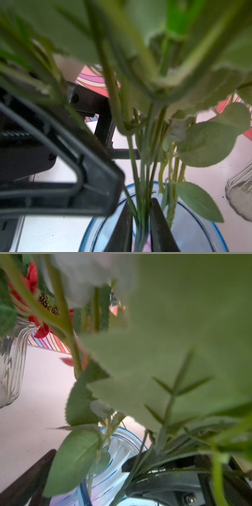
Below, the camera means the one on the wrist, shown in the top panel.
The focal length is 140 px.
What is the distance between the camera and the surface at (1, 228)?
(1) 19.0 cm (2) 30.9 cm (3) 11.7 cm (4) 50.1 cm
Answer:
(2)
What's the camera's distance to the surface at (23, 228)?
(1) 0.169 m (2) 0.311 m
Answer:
(2)
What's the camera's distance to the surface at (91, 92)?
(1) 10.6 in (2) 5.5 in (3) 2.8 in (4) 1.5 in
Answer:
(2)
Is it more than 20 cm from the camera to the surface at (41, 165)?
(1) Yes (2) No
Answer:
(2)
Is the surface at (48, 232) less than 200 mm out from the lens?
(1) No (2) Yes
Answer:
(1)
